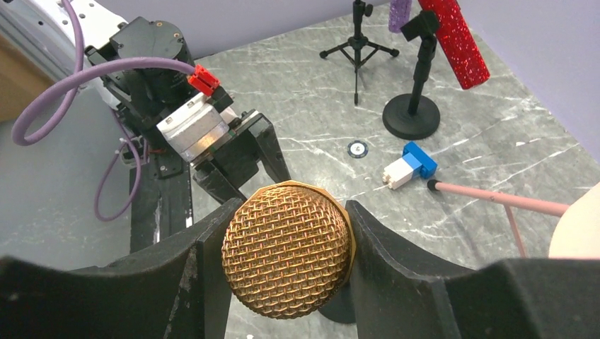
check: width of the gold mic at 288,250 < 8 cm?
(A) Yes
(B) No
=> (A) Yes
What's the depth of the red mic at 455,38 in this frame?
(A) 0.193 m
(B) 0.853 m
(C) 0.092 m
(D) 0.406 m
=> (D) 0.406 m
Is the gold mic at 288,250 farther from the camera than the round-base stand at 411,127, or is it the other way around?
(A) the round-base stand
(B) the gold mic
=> (A) the round-base stand
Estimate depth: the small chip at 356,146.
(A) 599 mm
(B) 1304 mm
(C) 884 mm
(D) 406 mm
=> (A) 599 mm
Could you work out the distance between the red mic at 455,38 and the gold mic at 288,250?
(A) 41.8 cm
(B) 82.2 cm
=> (A) 41.8 cm
